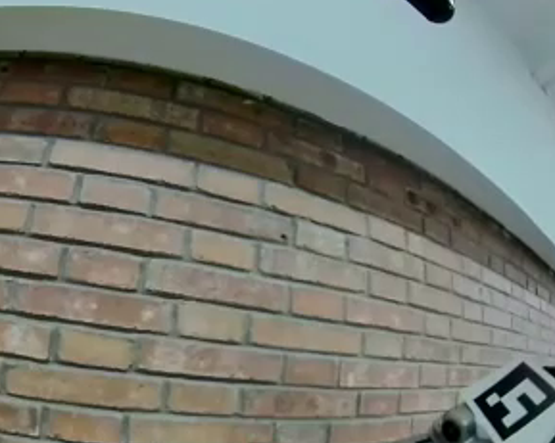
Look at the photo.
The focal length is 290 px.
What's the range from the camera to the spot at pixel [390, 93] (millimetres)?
The depth is 552 millimetres.
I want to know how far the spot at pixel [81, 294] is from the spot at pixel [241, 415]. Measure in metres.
My estimate is 0.306 metres.
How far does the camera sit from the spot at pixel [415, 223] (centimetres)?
Estimated at 70.4 centimetres.
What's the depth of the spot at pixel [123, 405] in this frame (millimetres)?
It's roughly 301 millimetres from the lens.
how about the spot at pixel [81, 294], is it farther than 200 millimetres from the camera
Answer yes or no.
yes
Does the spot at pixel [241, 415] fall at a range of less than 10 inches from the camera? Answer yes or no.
no
